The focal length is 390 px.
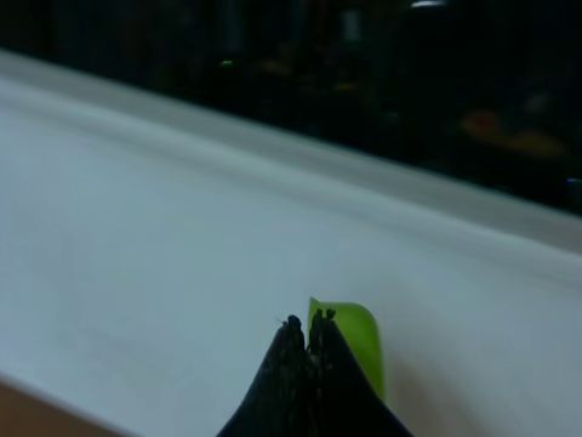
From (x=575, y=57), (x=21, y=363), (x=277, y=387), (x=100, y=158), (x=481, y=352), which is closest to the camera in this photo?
(x=277, y=387)

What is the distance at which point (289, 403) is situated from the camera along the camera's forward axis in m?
0.066

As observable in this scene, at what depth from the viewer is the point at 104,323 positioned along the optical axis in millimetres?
377

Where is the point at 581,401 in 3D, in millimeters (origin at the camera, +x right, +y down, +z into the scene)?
(203, 127, 269)

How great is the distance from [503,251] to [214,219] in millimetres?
199

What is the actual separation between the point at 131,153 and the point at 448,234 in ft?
0.754

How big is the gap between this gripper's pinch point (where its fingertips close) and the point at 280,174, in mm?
194

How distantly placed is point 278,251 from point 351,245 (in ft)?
0.178

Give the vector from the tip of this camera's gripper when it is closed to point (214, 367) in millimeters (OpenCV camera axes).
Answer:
(-71, 100, 263)

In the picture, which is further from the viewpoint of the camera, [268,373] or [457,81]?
[457,81]

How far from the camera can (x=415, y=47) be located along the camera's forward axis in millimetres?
397

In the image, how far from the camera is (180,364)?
1.212 feet

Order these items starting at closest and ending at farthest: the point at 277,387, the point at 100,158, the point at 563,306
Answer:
the point at 277,387 → the point at 563,306 → the point at 100,158

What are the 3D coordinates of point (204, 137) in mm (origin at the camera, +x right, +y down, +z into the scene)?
(-64, -60, 293)

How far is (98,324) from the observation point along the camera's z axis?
380 mm

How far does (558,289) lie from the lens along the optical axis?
0.242m

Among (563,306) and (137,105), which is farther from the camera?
(137,105)

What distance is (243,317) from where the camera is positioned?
32.3 cm

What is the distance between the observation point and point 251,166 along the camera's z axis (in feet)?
0.921

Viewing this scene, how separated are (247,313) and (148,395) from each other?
0.172m

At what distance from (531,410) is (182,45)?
1.623 feet

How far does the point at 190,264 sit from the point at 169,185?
67mm

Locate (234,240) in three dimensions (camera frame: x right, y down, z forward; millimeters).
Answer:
(-42, 17, 295)

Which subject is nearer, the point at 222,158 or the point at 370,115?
the point at 222,158

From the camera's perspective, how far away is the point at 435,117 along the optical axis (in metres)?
0.415

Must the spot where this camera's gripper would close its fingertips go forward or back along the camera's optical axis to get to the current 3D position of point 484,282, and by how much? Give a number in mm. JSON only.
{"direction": "forward", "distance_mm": 158}

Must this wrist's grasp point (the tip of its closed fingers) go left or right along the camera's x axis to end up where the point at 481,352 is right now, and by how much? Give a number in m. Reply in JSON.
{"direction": "right", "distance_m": 0.133}
